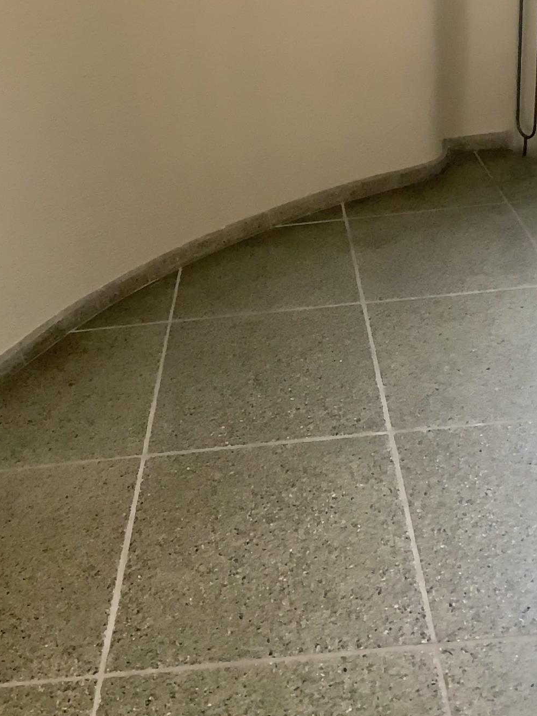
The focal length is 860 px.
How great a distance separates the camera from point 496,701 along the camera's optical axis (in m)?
1.63

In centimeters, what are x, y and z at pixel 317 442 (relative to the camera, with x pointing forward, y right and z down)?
(235, 13, 23)

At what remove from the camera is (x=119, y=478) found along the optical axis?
2.31 m

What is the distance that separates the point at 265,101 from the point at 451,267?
100 centimetres

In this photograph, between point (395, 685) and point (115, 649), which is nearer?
point (395, 685)

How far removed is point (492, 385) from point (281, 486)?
0.71 m

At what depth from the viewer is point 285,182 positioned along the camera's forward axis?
357 cm

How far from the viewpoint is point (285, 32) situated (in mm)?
3265

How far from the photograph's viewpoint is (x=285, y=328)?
2.87 metres

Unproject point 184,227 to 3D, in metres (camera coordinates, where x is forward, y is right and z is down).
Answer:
(3.33, -0.33, -0.51)

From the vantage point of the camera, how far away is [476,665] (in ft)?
5.57

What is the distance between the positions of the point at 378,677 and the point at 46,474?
1084mm

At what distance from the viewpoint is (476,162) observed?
4000mm

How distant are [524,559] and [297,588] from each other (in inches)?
19.8

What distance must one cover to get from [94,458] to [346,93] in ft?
6.37

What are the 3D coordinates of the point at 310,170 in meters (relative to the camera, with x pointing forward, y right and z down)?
(3.60, 0.17, -0.79)

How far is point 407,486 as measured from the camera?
2152mm

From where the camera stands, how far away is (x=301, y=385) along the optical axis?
102 inches

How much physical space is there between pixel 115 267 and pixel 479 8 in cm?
203
